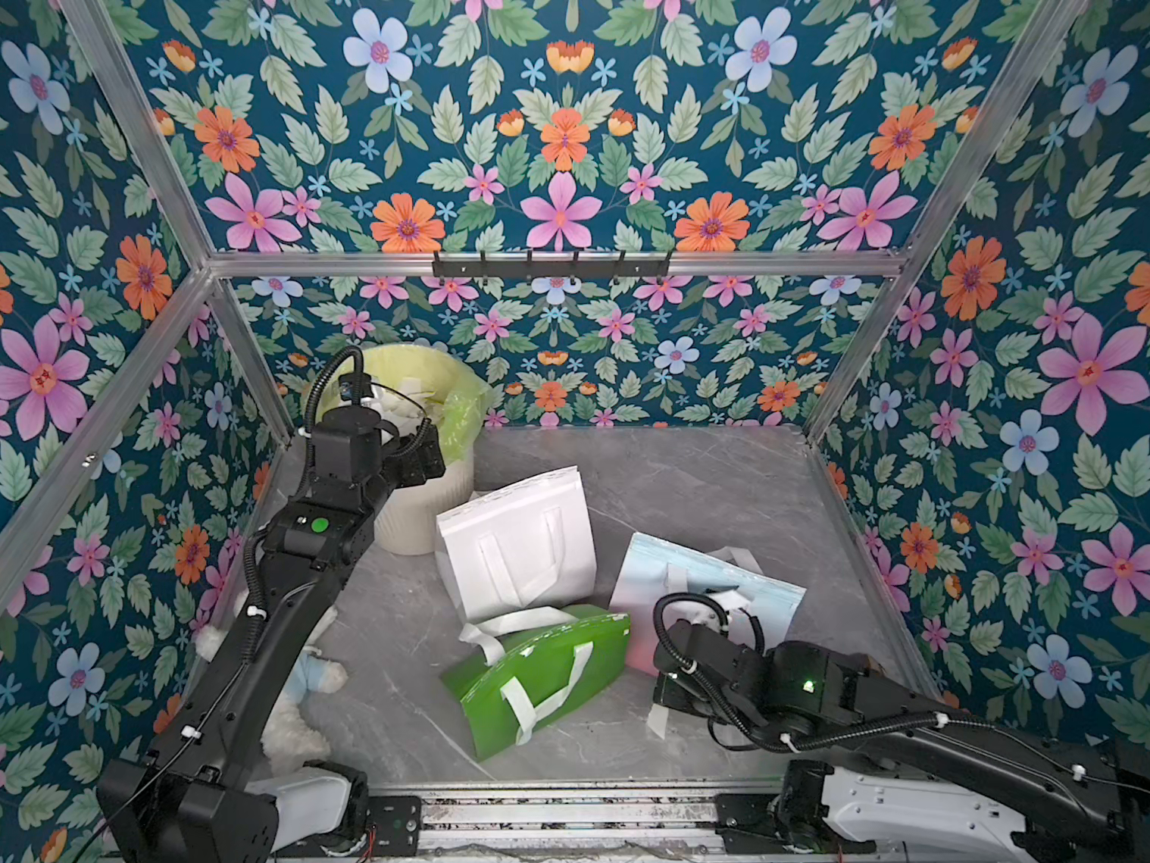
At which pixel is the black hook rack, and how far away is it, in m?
(482, 269), 0.935 m
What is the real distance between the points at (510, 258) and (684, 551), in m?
0.569
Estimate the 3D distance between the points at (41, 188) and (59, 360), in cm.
19.8
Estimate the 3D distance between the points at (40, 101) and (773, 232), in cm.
102.1
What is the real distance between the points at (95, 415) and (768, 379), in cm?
116.4
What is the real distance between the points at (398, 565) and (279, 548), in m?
0.528
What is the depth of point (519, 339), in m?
1.095
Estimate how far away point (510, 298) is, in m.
1.027
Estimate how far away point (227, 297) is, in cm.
99.2
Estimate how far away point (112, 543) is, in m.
0.774
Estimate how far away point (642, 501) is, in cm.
111.9
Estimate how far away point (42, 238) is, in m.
0.656
